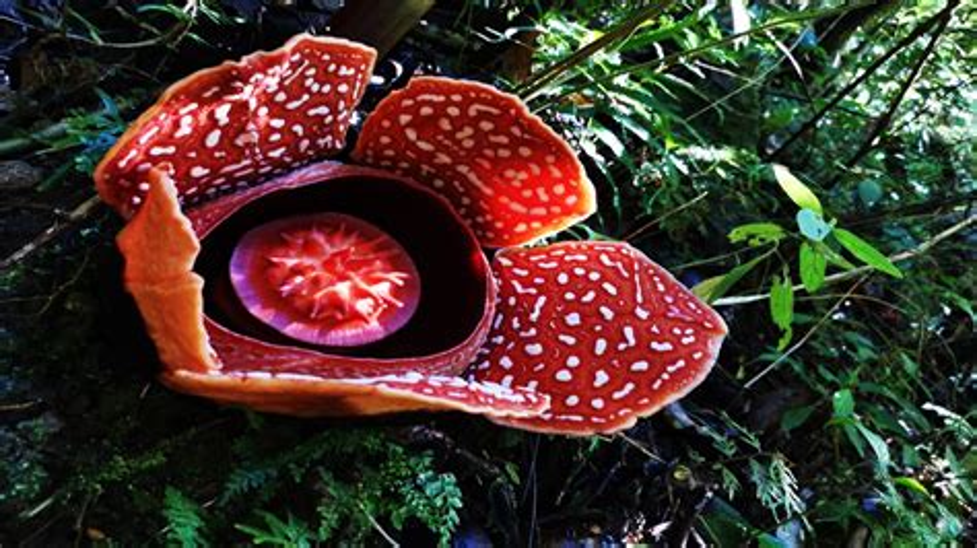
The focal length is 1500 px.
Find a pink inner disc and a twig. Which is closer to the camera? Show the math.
Pink inner disc: at (326, 279), depth: about 109.1 cm
Twig: at (804, 336), depth: about 131.7 cm
Depths: 109.1 < 131.7
Closer to the camera: pink inner disc
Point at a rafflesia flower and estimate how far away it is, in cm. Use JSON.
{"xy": [386, 252], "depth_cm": 114.5}
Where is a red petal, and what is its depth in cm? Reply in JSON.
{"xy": [357, 392], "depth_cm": 88.9}
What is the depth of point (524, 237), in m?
1.155
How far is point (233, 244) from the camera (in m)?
1.082
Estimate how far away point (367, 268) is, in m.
1.118
